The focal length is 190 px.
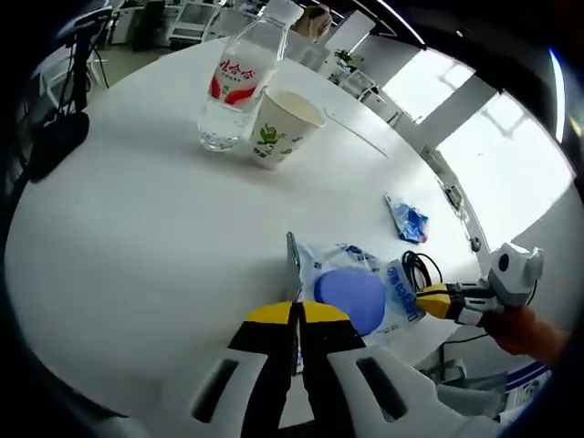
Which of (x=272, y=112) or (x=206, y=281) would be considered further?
(x=272, y=112)

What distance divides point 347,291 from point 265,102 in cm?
20.5

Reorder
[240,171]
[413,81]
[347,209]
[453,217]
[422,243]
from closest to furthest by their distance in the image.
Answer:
[240,171] → [347,209] → [422,243] → [453,217] → [413,81]

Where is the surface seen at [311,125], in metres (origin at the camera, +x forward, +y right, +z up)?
(0.176, 0.013, 0.091)

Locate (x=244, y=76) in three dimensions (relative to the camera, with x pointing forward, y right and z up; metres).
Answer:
(0.126, -0.045, 0.119)

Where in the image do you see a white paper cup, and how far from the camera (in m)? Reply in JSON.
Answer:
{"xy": [281, 128], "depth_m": 0.177}

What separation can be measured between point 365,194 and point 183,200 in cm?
28.8

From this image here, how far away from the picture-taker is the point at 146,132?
0.504 feet

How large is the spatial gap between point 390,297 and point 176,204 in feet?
0.858

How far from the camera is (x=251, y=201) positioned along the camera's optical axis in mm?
191

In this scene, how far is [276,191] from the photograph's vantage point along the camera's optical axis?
0.216 m

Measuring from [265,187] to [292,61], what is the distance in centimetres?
87.1

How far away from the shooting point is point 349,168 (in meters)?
0.347

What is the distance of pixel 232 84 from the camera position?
13.1 centimetres

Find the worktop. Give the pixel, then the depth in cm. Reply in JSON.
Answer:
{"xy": [137, 228], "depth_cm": 11.5}

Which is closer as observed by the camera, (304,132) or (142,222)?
(142,222)

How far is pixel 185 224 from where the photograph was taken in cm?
14.2

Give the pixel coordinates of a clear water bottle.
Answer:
[236, 87]

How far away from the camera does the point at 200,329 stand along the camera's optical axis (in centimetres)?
10.8

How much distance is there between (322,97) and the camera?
0.540 m
